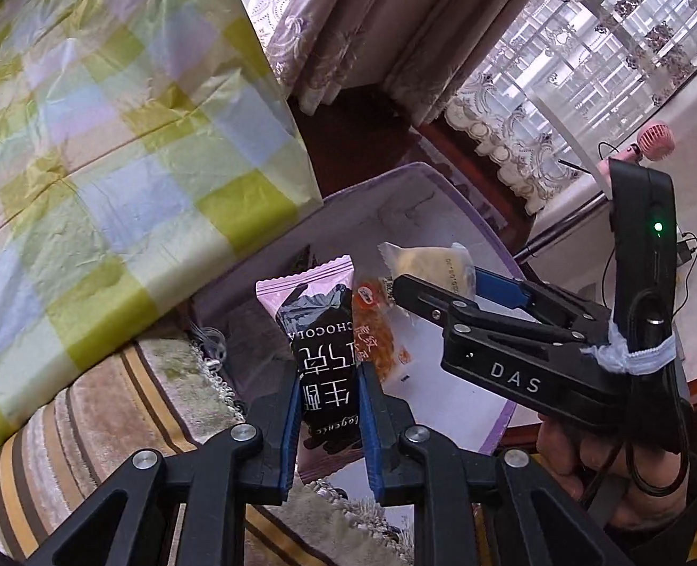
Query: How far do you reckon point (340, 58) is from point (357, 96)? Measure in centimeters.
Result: 57.5 centimeters
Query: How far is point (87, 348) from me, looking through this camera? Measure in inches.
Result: 5.0 inches
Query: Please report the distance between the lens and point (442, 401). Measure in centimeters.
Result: 37.3 centimeters
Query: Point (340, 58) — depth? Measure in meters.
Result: 0.906 meters
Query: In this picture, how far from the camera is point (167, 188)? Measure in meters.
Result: 0.181 meters
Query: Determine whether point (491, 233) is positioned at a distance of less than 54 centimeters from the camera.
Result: Yep
